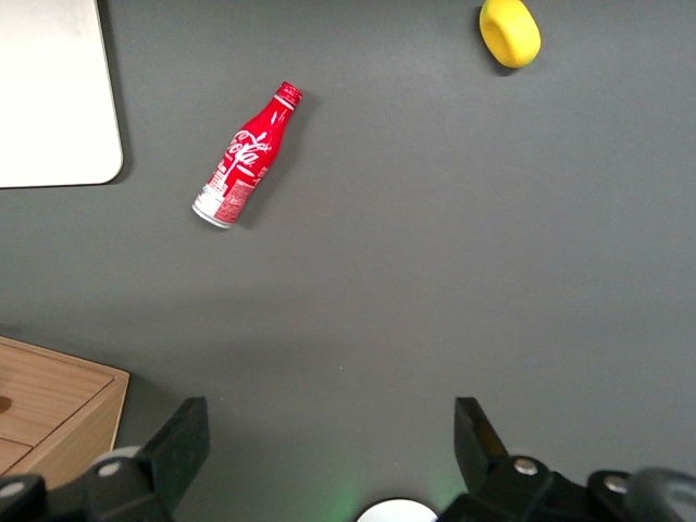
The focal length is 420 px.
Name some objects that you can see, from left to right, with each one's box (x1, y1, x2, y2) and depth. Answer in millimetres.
- silver laptop: [0, 0, 123, 187]; 506 mm
- wooden box: [0, 337, 128, 488]; 485 mm
- red bottle: [192, 83, 302, 228]; 477 mm
- yellow lemon: [480, 0, 542, 69]; 474 mm

